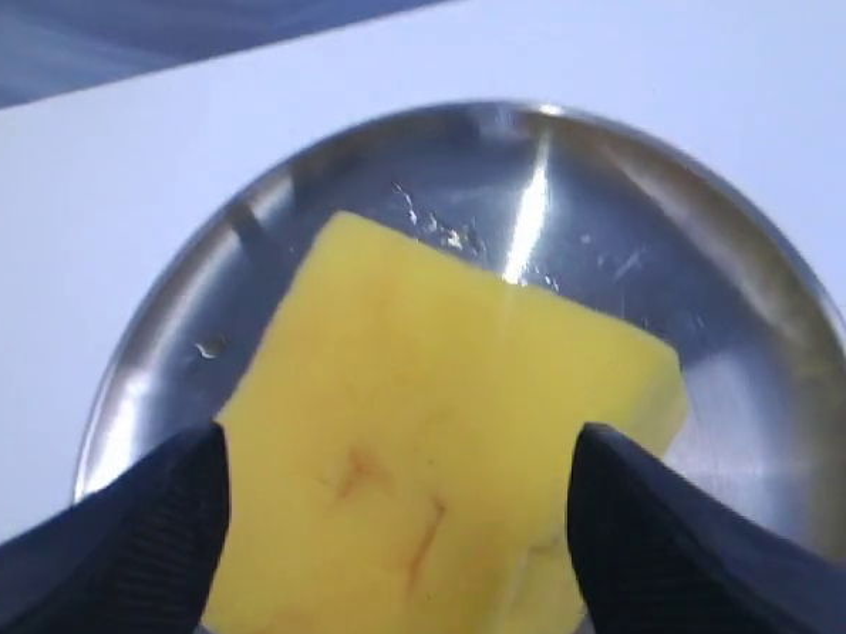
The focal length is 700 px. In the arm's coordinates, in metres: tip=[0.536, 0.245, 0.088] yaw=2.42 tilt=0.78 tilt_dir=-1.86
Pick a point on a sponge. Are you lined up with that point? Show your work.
Sponge: at (434, 412)
Going straight down, the gripper lands at: (466, 521)
Error right in the image ≈ -0.008 m
Error up in the image ≈ 0.025 m
Image right, in the arm's axes = (cos(yaw), sin(yaw)) = (cos(2.42), sin(2.42)) = (-0.751, 0.661)
Image up, in the arm's axes = (-sin(yaw), cos(yaw)) = (-0.661, -0.751)
Move = error right × image right + error up × image up = -0.008 × (-0.751, 0.661) + 0.025 × (-0.661, -0.751) = (-0.011, -0.024) m
New position = tip + move = (0.536, 0.245) + (-0.011, -0.024) = (0.525, 0.221) m
Length of the move = √((-0.011)² + (-0.024)²) = 0.026 m
Lined up (within 0.02 m)? 0.026 ≥ 0.02, so no
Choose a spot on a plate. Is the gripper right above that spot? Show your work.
Plate: at (151, 370)
Going straight down, the gripper lands at: (466, 521)
Error right in the image ≈ -0.141 m
Error up in the image ≈ 0.059 m
Image right, in the arm's axes = (cos(yaw), sin(yaw)) = (cos(2.42), sin(2.42)) = (-0.751, 0.661)
Image up, in the arm's axes = (-sin(yaw), cos(yaw)) = (-0.661, -0.751)
Move = error right × image right + error up × image up = -0.141 × (-0.751, 0.661) + 0.059 × (-0.661, -0.751) = (0.067, -0.138) m
New position = tip + move = (0.536, 0.245) + (0.067, -0.138) = (0.603, 0.107) m
Length of the move = √(0.067² + (-0.138)²) = 0.153 m
Lined up (within 0.02 m)? 0.153 ≥ 0.02, so no
